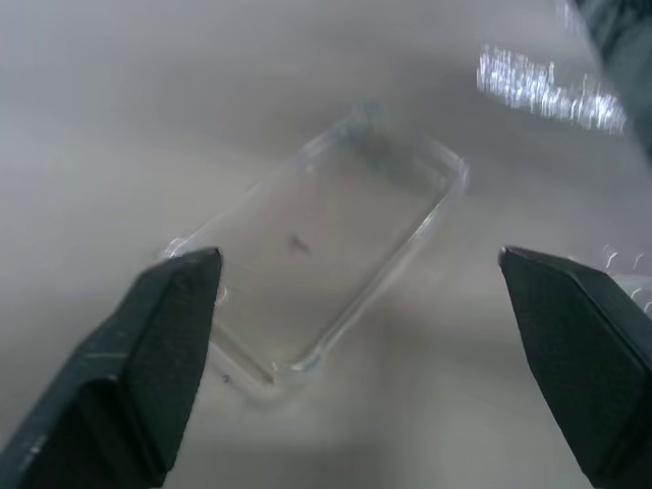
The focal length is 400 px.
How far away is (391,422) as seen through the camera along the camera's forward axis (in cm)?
10.2

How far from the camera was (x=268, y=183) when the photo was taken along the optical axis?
143 millimetres

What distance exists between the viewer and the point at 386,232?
0.464ft

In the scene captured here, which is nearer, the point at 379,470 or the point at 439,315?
the point at 379,470

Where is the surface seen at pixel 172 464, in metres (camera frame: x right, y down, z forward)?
(-0.027, 0.038, 0.069)

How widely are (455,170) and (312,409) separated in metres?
0.11

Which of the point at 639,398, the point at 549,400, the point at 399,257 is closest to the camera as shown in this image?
the point at 639,398

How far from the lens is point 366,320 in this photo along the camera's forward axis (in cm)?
11.9

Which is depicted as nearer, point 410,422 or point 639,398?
point 639,398

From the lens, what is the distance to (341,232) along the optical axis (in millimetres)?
137

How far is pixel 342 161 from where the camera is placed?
157 millimetres

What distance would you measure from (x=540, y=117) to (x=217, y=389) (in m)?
0.19

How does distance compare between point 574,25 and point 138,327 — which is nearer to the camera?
point 138,327

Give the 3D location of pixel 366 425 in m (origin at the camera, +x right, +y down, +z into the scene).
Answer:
(0.010, 0.045, 0.101)

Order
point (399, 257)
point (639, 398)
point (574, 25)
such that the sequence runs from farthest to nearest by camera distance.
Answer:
point (574, 25), point (399, 257), point (639, 398)

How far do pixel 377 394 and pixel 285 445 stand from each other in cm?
2.7

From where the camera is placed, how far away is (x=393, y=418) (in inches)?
4.05

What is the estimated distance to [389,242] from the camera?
0.456 ft

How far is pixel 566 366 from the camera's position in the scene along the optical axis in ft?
0.24

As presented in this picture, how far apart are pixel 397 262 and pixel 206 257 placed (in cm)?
6.8

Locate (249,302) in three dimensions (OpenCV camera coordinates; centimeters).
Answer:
(-2.2, 1.6, 11.6)

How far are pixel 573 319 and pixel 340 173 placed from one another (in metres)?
0.10

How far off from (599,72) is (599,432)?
0.24 metres
